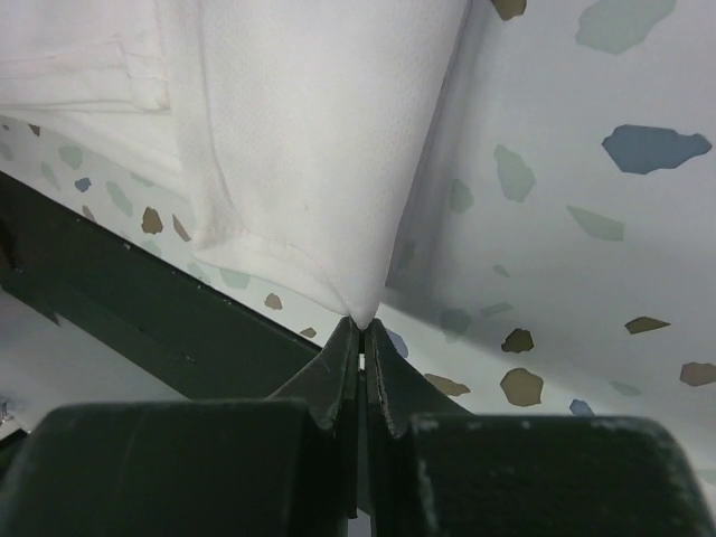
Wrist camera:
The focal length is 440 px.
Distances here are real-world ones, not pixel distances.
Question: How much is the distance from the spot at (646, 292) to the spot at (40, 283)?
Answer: About 360 mm.

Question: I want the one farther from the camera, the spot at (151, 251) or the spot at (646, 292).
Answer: The spot at (151, 251).

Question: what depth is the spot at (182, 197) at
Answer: About 182 mm.

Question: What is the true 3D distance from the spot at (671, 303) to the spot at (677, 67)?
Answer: About 58 mm.

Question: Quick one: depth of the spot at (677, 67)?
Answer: About 87 mm.

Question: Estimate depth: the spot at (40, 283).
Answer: About 307 mm.

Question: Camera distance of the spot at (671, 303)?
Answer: About 113 mm.

